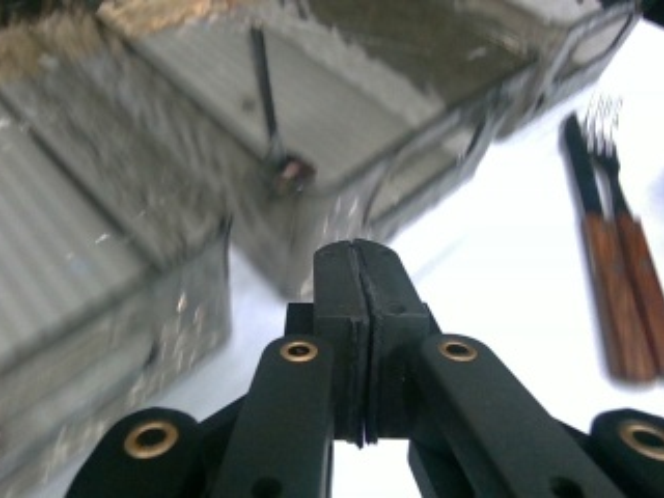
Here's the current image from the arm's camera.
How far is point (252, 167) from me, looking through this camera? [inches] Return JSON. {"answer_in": 6}
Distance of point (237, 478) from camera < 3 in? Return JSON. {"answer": true}
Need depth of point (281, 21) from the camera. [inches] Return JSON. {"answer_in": 13}
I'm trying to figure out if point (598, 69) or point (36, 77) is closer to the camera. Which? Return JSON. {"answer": "point (36, 77)"}
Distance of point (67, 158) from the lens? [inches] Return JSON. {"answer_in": 9}
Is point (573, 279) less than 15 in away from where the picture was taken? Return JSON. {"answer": true}
